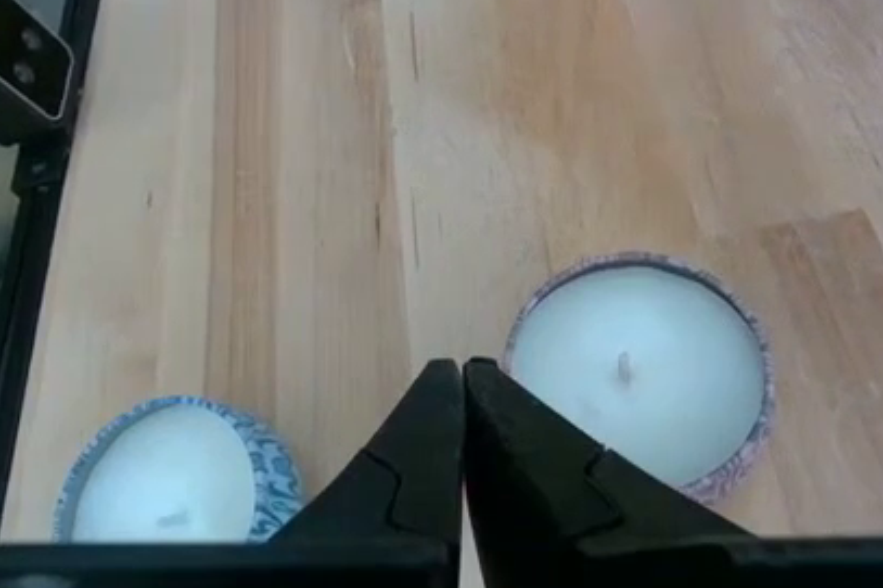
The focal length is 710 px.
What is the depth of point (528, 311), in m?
0.174
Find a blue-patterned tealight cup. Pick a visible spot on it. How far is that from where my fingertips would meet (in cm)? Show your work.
Where the fingertips would meet: pixel (476, 400), depth ~ 10.9 cm
Blue-patterned tealight cup: pixel (181, 476), depth ~ 18.2 cm
Ahead = object depth - fingertip depth = 18.2 - 10.9 = 7.3 cm
Right of the fingertips ~ -6.9 cm
Down from the fingertips ~ 3.2 cm
Total distance = sqrt(ahead**2 + right**2 + down**2) = sqrt(7.3**2 + (-6.9)**2 + 3.2**2) = 10.5 cm
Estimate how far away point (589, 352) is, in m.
0.170
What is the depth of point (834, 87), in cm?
21.6
